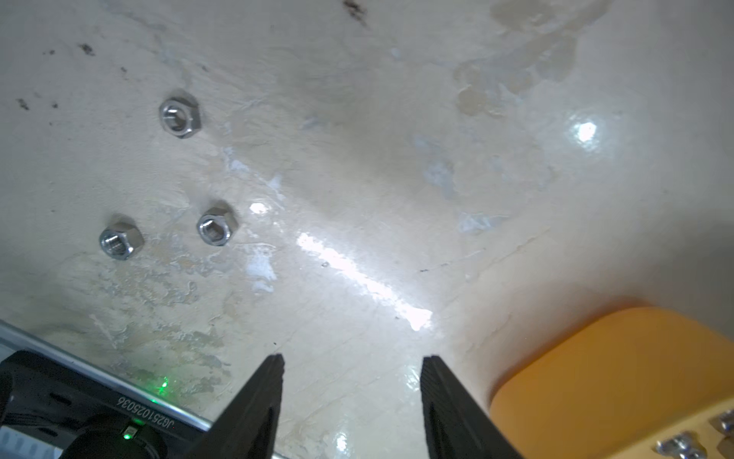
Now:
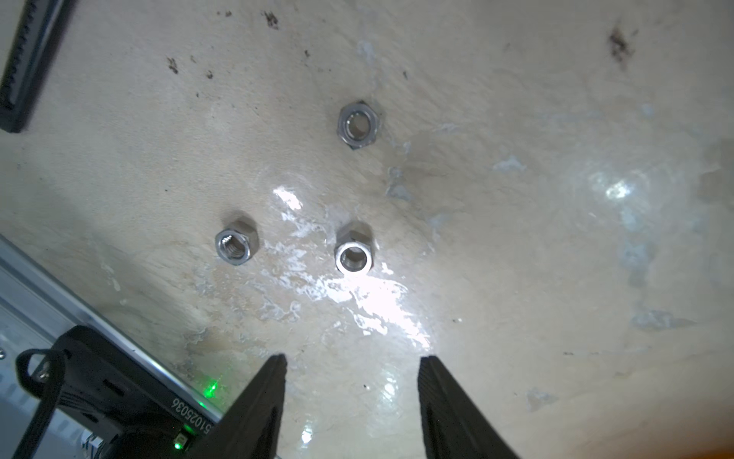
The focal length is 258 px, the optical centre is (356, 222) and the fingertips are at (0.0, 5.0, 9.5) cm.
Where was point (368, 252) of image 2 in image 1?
[226, 223]
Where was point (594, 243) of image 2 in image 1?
[403, 170]
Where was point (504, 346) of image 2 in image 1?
[372, 277]
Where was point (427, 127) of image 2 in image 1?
[238, 107]
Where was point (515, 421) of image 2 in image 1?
[408, 342]
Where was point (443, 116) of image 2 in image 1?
[246, 95]
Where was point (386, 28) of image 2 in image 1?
[177, 35]
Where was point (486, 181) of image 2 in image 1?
[300, 139]
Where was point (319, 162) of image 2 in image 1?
[165, 156]
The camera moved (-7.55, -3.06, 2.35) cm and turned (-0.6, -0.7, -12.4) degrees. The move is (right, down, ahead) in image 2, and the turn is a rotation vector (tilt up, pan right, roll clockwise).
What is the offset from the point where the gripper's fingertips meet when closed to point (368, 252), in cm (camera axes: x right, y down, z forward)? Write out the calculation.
Same point in image 1: (226, 223)
Lens distortion: small
Without the rotation = (226, 223) rotated by (0.6, 0.7, 12.4) degrees = (233, 193)
Parallax in x = 233 - 368 = -135 px
Pixels from centre = 233 - 356 = -123 px
Depth = (focal length * move right - pixels from centre * move ahead) / parallax = (258 * (-7.55) - (-123) * 2.35) / (-135) = (-1947.9 - (-289.05)) / (-135) = -1658.85 / (-135) = 12.3 cm
Right of the camera = (x - centre x) * depth / focal length = (368 - 356) * 12.3 / 258 = 0.6 cm
Down from the camera = (y - centre y) * depth / focal length = (252 - 222) * 12.3 / 258 = 1.4 cm
Offset = (right, down, depth) - fingertips = (0.6, 1.4, 12.3) - (0.0, 5.0, 9.5) = (0.6, -3.6, 2.8) cm
Between the fingers? no
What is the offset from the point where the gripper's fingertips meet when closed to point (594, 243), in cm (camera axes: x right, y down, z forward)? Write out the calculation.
Same point in image 1: (403, 170)
Lens distortion: small
Without the rotation = (403, 170) rotated by (0.6, 0.7, 12.4) degrees = (417, 179)
Parallax in x = 417 - 594 = -177 px
Pixels from centre = 417 - 356 = 61 px
Depth = (focal length * move right - pixels from centre * move ahead) / parallax = (258 * (-7.55) - 61 * 2.35) / (-177) = (-1947.9 - 143.35) / (-177) = -2091.25 / (-177) = 11.8 cm
Right of the camera = (x - centre x) * depth / focal length = (594 - 356) * 11.8 / 258 = 10.9 cm
Down from the camera = (y - centre y) * depth / focal length = (243 - 222) * 11.8 / 258 = 1.0 cm
Offset = (right, down, depth) - fingertips = (10.9, 1.0, 11.8) - (0.0, 5.0, 9.5) = (10.9, -4.0, 2.3) cm
Between the fingers? no
